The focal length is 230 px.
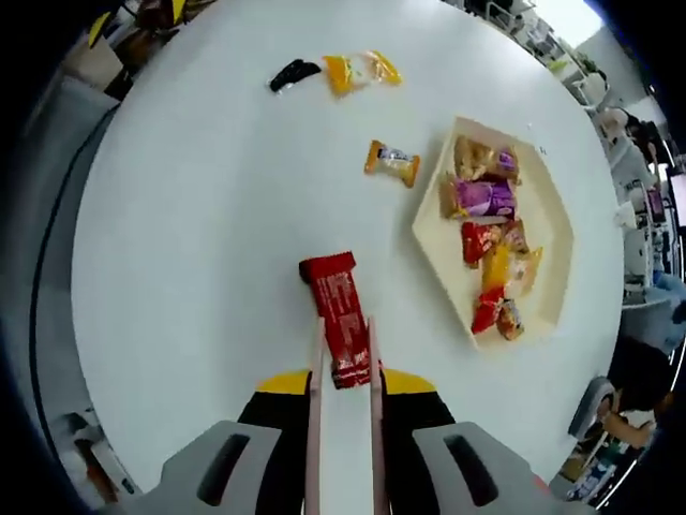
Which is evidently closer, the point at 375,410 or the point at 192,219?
the point at 375,410

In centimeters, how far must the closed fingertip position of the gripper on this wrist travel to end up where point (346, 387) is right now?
3.5

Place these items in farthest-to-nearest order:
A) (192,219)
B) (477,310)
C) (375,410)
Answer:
1. (477,310)
2. (192,219)
3. (375,410)

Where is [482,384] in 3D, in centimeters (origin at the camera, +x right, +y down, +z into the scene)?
(13.4, 11.7, 17.2)

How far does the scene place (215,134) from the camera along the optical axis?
0.473ft

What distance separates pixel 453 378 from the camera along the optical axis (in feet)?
0.546

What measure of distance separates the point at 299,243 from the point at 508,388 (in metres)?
0.263

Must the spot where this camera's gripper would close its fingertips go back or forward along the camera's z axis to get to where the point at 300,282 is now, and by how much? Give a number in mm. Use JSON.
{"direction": "forward", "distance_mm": 24}

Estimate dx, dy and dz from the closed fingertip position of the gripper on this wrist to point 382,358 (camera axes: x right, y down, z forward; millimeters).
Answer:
(15, 14, 30)

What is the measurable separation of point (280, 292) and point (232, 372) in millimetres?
75

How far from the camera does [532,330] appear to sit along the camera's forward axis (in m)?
0.162

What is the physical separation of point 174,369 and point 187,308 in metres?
0.059

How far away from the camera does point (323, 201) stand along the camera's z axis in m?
0.155

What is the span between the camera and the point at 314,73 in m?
0.155

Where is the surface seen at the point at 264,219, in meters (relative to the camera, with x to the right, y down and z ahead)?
(-0.058, -0.032, 0.149)

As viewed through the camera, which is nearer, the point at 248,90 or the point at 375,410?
the point at 375,410

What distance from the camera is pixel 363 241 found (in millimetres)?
159

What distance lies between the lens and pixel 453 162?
16.6 centimetres

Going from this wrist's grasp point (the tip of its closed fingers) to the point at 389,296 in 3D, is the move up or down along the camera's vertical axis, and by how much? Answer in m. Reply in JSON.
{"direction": "up", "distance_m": 0.033}

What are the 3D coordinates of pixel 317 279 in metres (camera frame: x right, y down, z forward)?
(-0.018, 0.009, 0.141)

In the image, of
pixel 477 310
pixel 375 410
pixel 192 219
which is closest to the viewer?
pixel 375 410

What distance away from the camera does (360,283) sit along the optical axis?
0.516ft

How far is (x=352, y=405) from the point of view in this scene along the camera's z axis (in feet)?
0.504

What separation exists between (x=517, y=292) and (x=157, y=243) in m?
0.304

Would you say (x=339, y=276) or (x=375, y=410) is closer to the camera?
(x=375, y=410)

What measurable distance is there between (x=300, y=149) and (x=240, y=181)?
51 mm

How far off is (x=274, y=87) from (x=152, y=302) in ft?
0.687
